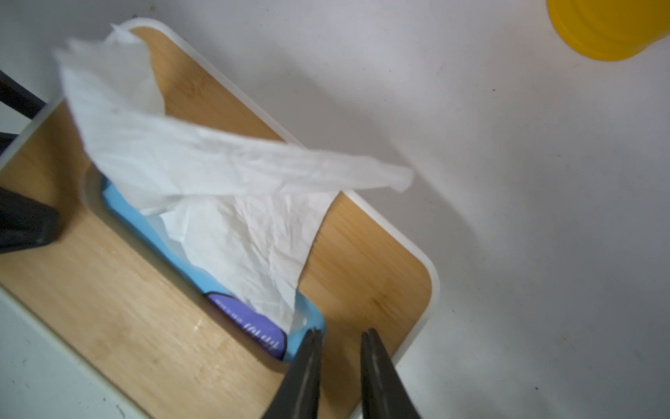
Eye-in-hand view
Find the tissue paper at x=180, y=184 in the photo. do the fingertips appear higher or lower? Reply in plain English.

The fingertips are lower in the photo.

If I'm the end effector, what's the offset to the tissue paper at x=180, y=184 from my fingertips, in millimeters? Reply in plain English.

55 millimetres to the left, 58 millimetres up and 14 millimetres forward to get there.

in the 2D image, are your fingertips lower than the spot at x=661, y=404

No.

